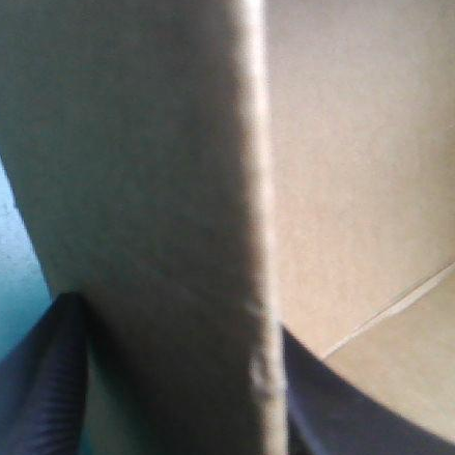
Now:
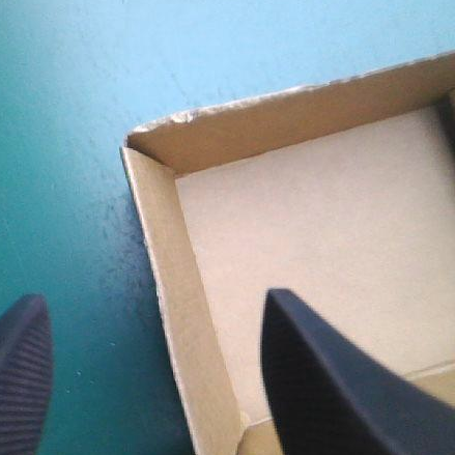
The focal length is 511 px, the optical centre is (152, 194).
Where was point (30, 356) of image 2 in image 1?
on the gripper
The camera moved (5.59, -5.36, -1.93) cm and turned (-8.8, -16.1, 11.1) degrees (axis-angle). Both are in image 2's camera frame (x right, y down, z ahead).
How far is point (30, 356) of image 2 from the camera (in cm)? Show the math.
In image 1: it moves with the camera, so can't triangulate
Depth by eye ≈ 10.0 cm
